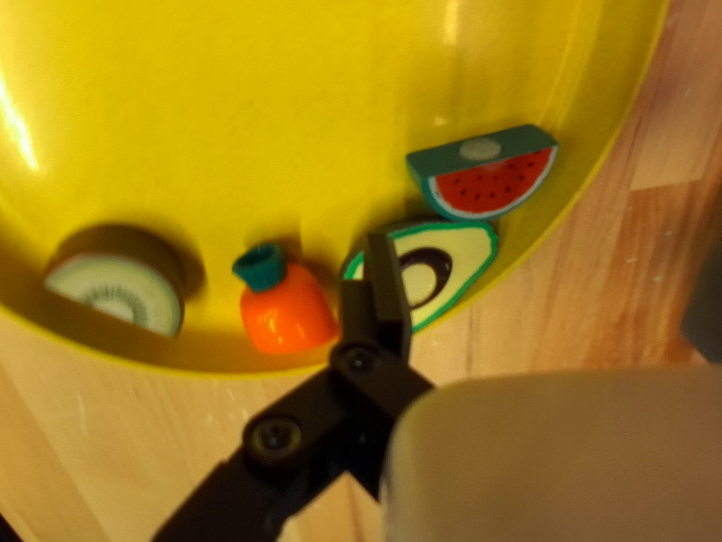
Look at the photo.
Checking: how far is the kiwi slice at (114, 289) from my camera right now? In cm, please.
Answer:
18.4 centimeters
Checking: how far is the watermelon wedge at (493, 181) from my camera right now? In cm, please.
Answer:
19.7 centimeters
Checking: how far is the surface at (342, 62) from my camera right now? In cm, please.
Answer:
18.1 centimeters
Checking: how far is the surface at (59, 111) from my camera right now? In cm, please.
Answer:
16.7 centimeters
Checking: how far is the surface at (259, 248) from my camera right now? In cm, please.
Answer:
20.2 centimeters
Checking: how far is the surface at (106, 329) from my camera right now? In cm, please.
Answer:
19.7 centimeters
